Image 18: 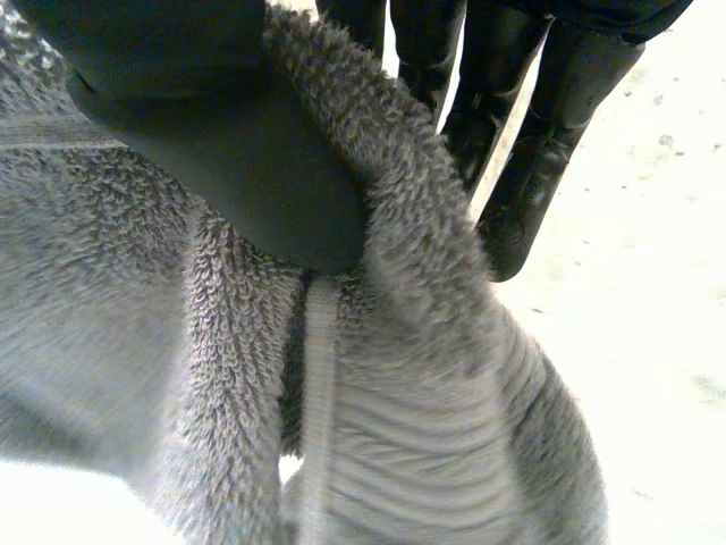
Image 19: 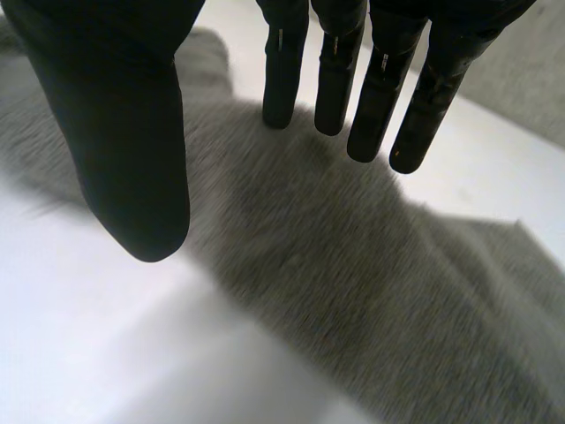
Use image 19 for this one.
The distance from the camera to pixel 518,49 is 21.3 inches.
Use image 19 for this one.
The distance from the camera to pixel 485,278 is 9.6 inches.
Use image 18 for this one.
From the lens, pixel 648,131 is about 19.7 inches away.
